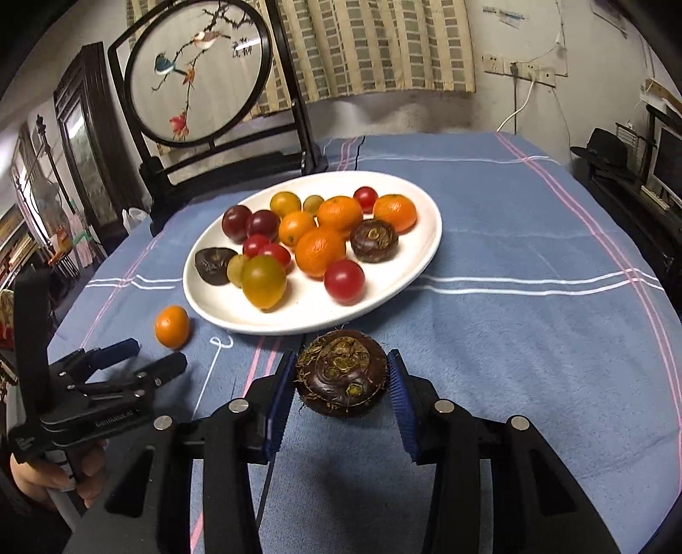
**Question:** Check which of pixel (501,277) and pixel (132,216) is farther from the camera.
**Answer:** pixel (132,216)

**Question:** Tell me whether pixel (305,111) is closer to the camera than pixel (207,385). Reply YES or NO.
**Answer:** NO

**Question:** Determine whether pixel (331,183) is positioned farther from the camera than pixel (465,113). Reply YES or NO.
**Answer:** NO

